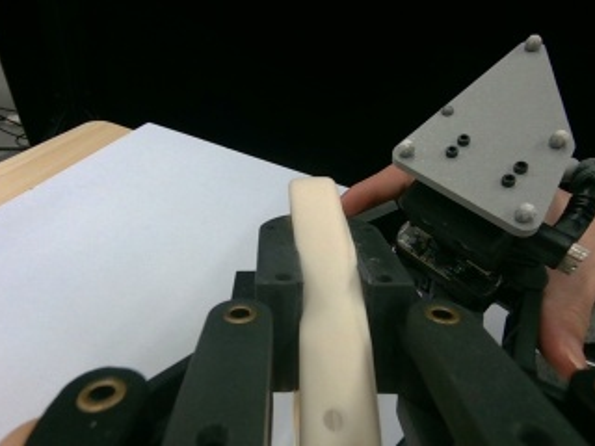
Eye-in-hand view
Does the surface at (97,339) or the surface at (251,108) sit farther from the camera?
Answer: Looks like the surface at (251,108).
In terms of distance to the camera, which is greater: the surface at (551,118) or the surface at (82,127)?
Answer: The surface at (82,127) is the farther one.
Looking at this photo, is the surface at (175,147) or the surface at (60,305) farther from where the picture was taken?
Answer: I'd go with the surface at (175,147).
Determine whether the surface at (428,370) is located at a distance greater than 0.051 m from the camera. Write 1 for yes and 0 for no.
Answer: 1
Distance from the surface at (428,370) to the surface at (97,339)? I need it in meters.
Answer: Close to 0.29 m.
